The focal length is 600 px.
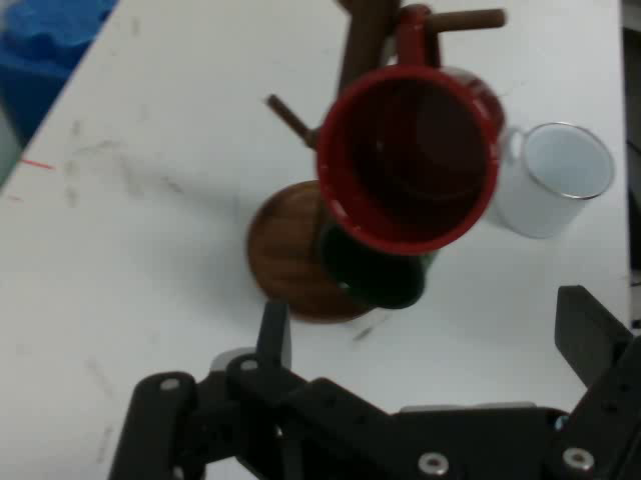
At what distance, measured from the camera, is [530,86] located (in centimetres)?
68.2

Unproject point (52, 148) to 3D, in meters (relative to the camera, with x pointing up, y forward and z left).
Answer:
(0.084, 0.567, 0.249)

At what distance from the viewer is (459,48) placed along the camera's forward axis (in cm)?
69.9

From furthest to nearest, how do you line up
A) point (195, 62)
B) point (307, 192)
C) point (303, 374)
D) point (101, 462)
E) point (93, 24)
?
point (93, 24) → point (195, 62) → point (307, 192) → point (303, 374) → point (101, 462)

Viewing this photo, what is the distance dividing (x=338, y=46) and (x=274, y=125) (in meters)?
0.136

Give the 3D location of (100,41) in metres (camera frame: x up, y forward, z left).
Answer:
(0.208, 0.640, 0.231)

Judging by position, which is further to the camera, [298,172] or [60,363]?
[298,172]

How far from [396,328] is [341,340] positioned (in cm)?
4.9

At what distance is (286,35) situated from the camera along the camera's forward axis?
2.218 feet

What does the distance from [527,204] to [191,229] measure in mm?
302

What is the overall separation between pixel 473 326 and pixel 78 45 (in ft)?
2.270

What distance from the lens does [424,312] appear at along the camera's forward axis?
1.735 feet

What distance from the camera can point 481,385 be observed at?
1.649 feet

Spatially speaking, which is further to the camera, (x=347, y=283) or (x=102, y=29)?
(x=102, y=29)

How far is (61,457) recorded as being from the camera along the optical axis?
17.26 inches

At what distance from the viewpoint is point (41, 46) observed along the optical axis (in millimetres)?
888

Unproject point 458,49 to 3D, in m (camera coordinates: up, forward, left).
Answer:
(0.218, 0.698, -0.157)

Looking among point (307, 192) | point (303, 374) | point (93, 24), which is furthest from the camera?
point (93, 24)

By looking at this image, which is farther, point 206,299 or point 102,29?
point 102,29

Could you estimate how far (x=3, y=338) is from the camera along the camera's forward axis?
47.5 cm

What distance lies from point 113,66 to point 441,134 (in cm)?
39.7

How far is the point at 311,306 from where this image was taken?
51.1cm

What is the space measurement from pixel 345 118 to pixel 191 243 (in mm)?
251
